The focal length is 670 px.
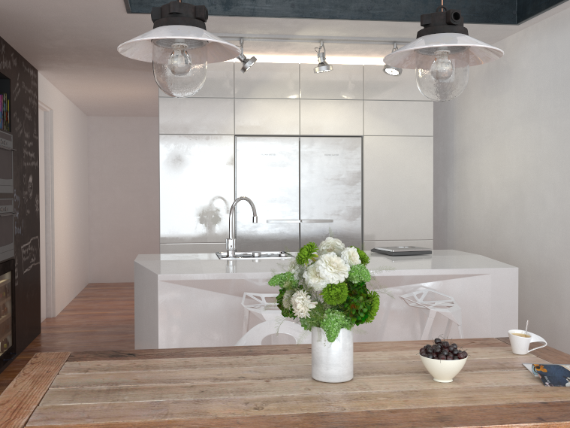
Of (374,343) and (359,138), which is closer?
(374,343)

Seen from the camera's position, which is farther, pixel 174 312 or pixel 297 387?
pixel 174 312

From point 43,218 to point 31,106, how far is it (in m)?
1.47

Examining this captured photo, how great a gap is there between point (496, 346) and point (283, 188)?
3.36 metres

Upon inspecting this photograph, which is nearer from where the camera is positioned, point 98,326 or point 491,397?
point 491,397

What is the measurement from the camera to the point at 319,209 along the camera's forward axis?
5.80 meters

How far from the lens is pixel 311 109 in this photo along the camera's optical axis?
18.9 feet

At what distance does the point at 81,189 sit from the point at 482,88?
5.82 metres

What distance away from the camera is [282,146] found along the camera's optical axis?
5729 mm

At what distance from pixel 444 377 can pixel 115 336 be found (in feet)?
15.3

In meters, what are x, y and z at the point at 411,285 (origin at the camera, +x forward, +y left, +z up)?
(3.97, -0.75, -0.42)

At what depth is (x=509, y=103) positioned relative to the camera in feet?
16.8

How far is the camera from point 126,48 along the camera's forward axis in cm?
200

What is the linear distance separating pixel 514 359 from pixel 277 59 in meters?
4.04

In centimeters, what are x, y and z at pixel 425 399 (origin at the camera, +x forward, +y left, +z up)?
(189, -39, -52)

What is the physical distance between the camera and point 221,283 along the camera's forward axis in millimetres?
3763

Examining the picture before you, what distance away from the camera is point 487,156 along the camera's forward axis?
5473 millimetres

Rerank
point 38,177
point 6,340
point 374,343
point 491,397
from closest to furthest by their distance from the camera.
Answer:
point 491,397 → point 374,343 → point 6,340 → point 38,177

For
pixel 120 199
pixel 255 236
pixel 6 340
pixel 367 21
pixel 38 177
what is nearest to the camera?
pixel 367 21

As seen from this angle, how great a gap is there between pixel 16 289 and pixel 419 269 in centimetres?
332

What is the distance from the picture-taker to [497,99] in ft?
17.4

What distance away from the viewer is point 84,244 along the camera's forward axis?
9.48 meters

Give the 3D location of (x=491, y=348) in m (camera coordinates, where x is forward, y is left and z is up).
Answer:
(2.51, -0.77, -0.50)
